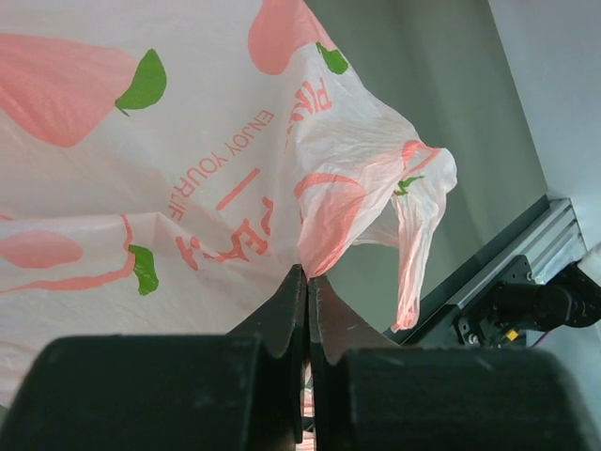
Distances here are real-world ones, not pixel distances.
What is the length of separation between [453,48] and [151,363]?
2.039 ft

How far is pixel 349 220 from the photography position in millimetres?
139

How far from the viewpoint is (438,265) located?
48.4 cm

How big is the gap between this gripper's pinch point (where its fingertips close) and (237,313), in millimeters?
129

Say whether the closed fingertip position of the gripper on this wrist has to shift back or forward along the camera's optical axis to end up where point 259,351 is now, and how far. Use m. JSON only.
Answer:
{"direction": "back", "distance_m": 0.110}

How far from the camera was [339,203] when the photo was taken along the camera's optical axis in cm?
14.2

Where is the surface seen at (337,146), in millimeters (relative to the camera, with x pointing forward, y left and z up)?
(158, -14, 35)

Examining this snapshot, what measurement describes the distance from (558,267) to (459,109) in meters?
0.350

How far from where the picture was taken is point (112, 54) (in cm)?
27.2

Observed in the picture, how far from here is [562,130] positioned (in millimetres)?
649

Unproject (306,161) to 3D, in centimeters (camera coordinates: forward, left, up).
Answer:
(15.3, -0.1, 2.7)

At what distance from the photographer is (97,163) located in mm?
263

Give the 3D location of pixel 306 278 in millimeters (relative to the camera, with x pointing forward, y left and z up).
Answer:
(129, 0, -18)

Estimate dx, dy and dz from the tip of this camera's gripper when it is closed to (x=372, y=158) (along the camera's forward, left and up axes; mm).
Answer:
(5, -27, 48)

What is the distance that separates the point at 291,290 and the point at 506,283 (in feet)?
1.680

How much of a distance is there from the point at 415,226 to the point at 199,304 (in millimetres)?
164

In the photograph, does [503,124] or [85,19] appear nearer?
[85,19]

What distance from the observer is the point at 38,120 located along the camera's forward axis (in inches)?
9.81

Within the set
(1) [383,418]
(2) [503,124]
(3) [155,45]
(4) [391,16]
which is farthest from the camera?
(2) [503,124]

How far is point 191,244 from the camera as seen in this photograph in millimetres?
268

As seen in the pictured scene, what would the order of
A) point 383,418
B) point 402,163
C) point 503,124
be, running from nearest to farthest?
1. point 383,418
2. point 402,163
3. point 503,124

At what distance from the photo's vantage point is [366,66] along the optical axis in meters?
0.441

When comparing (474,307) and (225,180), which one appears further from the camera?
(474,307)

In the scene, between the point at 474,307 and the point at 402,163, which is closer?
the point at 402,163

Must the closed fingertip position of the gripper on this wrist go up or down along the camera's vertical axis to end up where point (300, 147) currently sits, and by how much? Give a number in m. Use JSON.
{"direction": "up", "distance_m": 0.053}

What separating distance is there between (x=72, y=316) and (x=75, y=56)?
0.183 meters

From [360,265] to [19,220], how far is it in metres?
0.309
